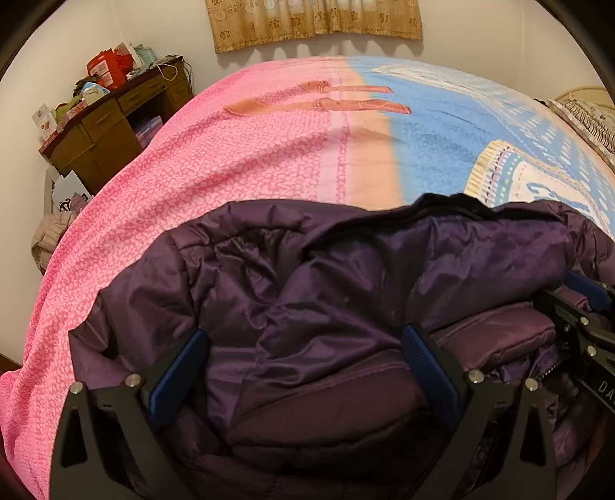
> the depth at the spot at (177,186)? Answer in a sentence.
I'd estimate 0.186 meters.
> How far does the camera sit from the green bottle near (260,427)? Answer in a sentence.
I can't see the green bottle here.
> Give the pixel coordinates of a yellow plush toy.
I can't find the yellow plush toy in this picture.
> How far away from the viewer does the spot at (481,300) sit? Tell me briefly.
About 0.089 meters from the camera.
